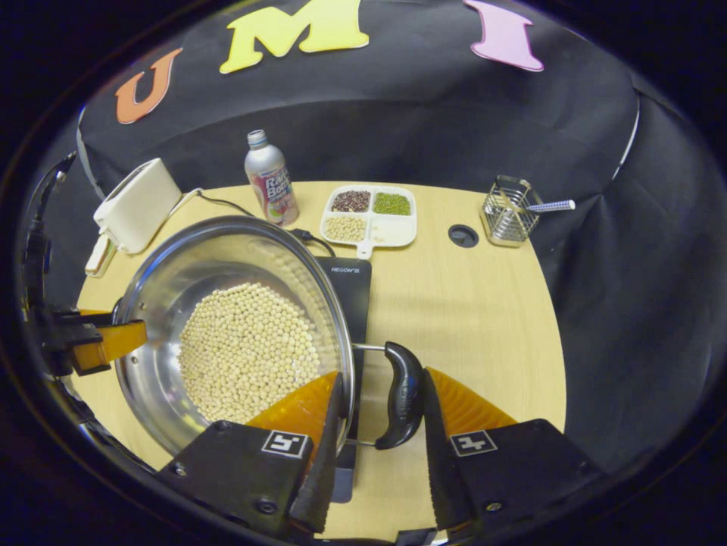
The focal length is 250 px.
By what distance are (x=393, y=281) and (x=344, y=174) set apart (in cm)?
39.3

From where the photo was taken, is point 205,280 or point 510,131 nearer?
point 205,280

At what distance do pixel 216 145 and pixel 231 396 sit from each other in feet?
2.077

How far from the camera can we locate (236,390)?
18.5 centimetres

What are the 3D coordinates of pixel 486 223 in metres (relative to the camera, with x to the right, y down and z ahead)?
(0.215, -0.101, 0.384)

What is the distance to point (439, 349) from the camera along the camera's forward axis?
0.911ft

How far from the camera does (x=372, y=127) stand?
452 mm

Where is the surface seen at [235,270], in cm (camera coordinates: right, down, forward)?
(-13.4, -0.4, 23.2)

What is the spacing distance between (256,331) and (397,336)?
16.7cm

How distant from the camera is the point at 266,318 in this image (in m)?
0.220

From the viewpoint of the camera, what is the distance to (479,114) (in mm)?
378

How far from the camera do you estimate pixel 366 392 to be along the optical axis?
0.805ft

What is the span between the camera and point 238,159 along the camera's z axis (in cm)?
51.5

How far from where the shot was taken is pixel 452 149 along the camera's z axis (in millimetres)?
478

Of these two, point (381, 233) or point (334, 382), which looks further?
point (381, 233)

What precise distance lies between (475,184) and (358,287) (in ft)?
1.599

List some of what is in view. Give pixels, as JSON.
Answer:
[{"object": "wire basket", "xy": [507, 213]}]

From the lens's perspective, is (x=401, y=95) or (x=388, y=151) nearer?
(x=401, y=95)
